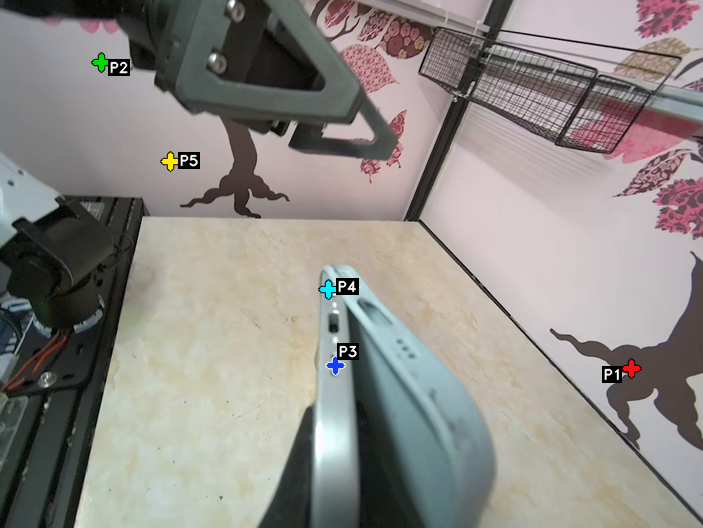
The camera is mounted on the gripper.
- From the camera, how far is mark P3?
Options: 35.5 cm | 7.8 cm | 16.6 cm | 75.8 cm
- 7.8 cm
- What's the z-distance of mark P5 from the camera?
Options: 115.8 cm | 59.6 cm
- 59.6 cm
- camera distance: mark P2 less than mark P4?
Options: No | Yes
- No
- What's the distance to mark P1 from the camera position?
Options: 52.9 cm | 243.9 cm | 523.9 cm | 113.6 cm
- 52.9 cm
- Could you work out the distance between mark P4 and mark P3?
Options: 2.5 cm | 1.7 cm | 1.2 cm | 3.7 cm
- 3.7 cm
